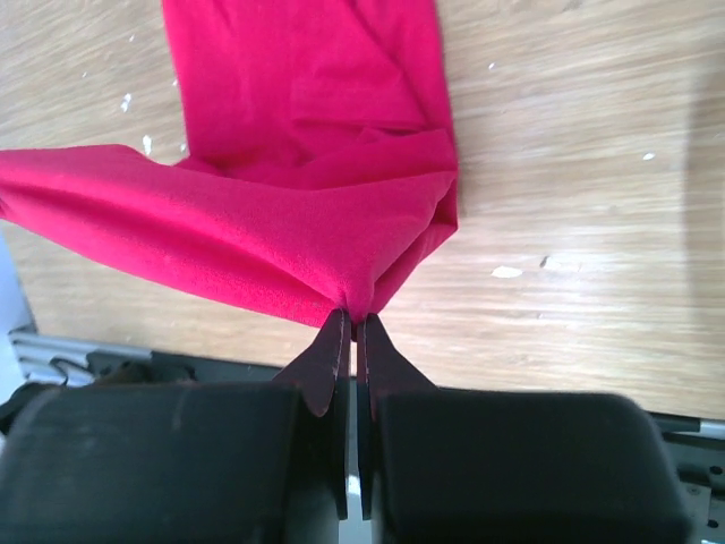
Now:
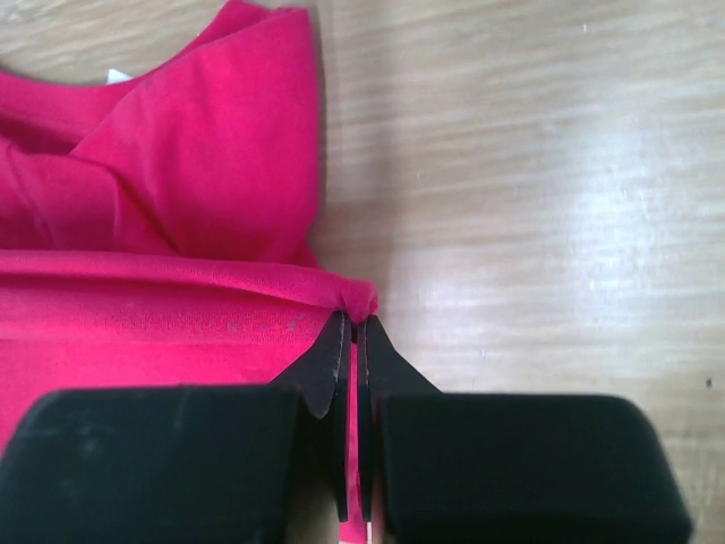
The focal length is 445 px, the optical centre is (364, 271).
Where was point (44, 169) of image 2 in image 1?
out of view
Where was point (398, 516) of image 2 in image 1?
on the gripper
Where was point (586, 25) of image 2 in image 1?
out of view
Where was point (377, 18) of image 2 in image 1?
out of view
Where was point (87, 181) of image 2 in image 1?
out of view
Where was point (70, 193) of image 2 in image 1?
out of view
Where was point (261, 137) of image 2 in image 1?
out of view
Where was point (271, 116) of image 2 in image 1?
out of view
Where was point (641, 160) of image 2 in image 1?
out of view
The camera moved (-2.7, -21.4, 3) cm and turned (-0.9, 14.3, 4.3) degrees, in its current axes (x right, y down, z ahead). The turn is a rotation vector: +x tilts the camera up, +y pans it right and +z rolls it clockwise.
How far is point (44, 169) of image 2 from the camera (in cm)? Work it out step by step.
Same point in image 1: out of view, so can't triangulate
Depth by eye: about 20.6 cm
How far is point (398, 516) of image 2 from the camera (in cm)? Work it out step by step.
Same point in image 1: it moves with the camera, so can't triangulate
Depth by eye: about 3.1 cm
